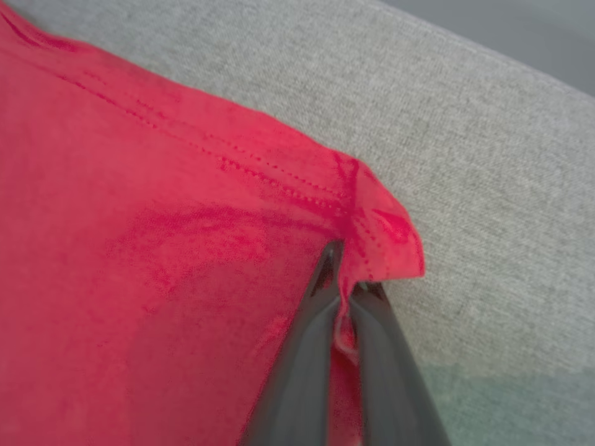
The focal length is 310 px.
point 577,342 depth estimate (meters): 0.08
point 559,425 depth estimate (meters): 0.08
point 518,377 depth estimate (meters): 0.08
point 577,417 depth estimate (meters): 0.08
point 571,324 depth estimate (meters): 0.08
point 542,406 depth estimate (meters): 0.08
